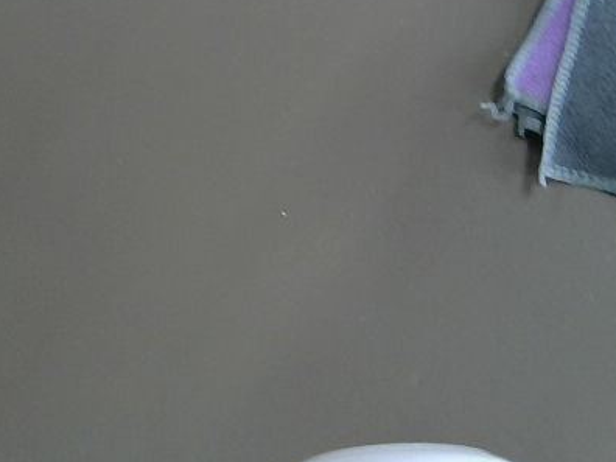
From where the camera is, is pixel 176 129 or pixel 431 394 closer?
pixel 431 394

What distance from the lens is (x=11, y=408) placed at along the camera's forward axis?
34.3 cm

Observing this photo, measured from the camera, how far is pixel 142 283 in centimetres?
34.0

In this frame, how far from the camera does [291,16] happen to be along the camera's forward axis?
0.346 metres

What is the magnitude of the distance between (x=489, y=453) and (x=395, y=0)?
0.681 feet

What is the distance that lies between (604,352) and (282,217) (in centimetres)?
15.0

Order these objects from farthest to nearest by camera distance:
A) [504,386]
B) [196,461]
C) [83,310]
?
[83,310] → [196,461] → [504,386]

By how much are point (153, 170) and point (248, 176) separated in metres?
0.047

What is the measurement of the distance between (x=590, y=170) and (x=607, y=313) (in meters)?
0.061

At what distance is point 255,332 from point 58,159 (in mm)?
132

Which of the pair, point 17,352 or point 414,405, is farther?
point 17,352

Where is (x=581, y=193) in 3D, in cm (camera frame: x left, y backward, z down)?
(-11.8, -30.7, -1.6)

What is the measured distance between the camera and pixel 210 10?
0.355 m

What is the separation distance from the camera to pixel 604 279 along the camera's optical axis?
30.0 cm

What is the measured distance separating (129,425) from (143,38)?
185 mm

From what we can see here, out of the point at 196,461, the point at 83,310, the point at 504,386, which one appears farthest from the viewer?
the point at 83,310

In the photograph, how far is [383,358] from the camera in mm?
313

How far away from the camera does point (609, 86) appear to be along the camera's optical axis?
303mm

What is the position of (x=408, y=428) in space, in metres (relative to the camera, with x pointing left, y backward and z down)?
(-0.042, -0.307, 0.083)

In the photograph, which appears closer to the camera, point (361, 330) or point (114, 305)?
point (361, 330)

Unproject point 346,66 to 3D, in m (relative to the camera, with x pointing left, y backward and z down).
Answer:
(-0.018, -0.337, -0.078)

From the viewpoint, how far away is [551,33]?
31.3 centimetres

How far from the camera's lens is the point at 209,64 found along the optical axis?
1.150 feet
